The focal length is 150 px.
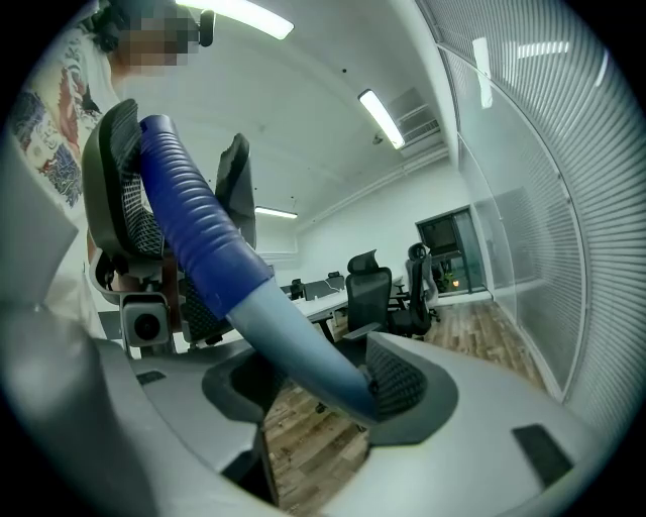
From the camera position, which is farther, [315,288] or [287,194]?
[287,194]

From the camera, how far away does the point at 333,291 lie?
2400 millimetres

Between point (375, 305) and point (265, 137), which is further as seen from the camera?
point (265, 137)

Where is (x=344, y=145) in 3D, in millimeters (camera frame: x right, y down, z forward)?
(368, -2260, 2630)

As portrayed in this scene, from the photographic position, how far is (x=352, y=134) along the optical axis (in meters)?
2.382

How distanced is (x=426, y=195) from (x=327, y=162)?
2.241 m

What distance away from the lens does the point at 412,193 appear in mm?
2925

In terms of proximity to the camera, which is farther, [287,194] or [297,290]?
[297,290]

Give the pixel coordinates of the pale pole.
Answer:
(304, 348)

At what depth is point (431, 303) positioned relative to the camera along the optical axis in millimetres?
2086

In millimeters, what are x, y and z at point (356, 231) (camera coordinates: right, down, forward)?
(799, -711, 3906)

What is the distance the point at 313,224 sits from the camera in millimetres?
4902

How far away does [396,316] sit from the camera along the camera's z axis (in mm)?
1393

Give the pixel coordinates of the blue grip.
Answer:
(193,223)

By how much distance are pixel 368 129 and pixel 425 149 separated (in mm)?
1225

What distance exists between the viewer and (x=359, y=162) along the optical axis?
10.089 feet

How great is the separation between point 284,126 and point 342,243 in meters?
3.062

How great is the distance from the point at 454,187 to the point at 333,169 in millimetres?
2634

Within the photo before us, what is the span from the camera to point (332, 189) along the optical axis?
13.031ft
